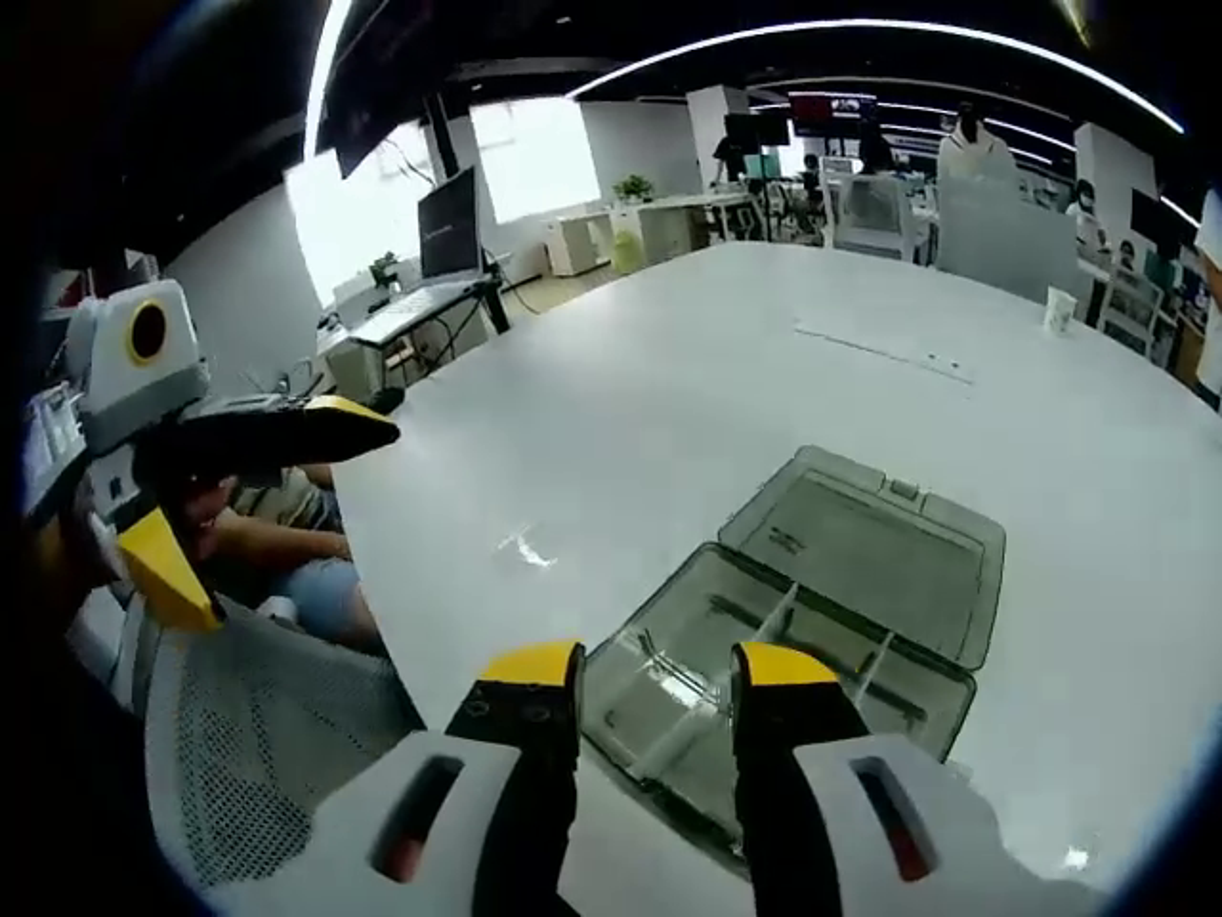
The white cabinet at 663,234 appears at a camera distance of 364.4cm.
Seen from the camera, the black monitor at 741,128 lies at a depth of 271.5cm.
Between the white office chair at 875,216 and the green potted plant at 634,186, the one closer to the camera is the white office chair.
